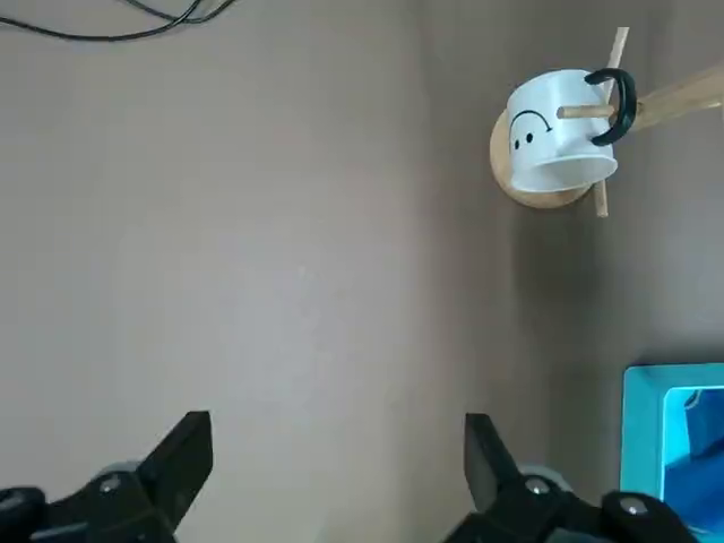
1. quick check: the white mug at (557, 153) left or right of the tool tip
right
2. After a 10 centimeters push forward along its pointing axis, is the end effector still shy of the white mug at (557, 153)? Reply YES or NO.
YES
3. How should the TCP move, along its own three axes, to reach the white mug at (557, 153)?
right by 17.2 centimeters, then up by 12.9 centimeters, then forward by 24.4 centimeters
